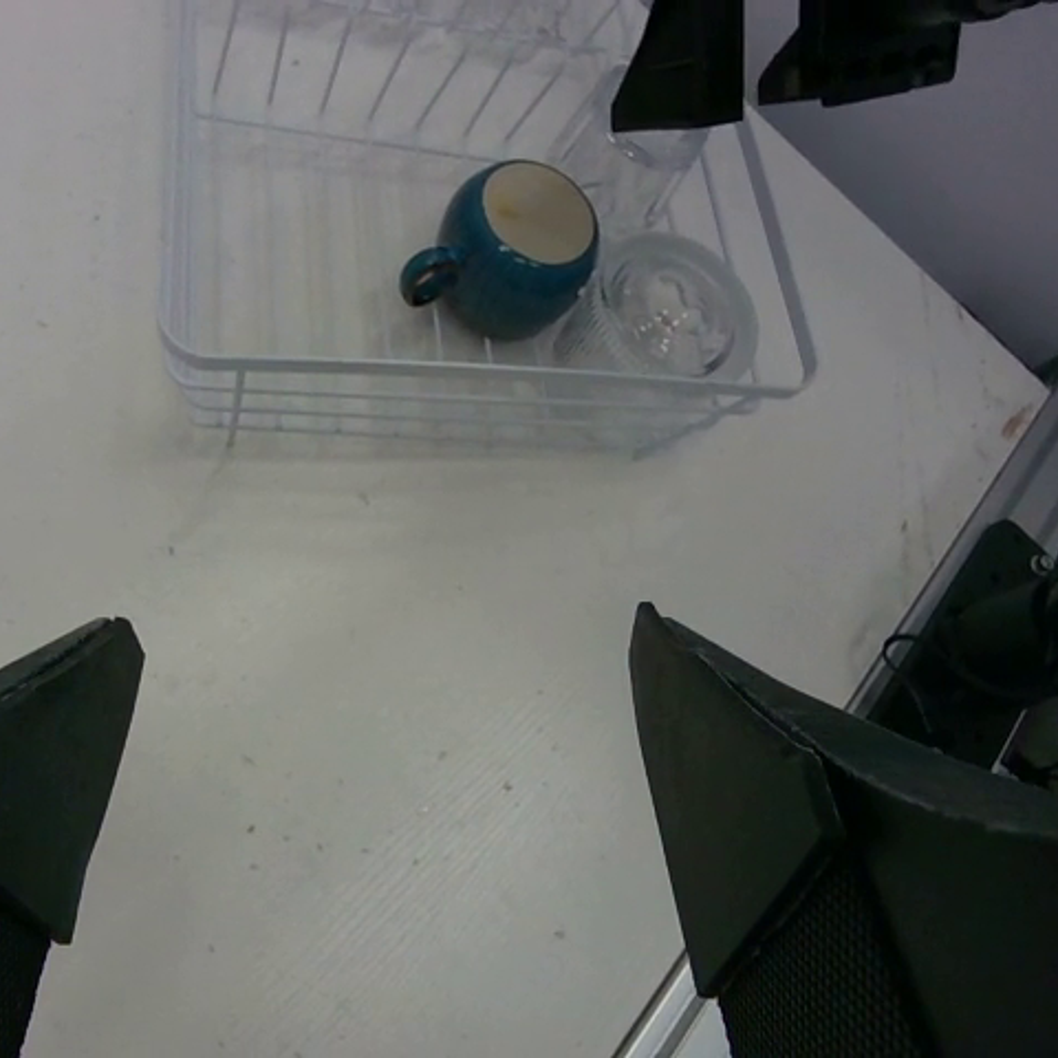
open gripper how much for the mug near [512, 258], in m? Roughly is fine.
0.08 metres.
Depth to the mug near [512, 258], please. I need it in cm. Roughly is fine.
43 centimetres.
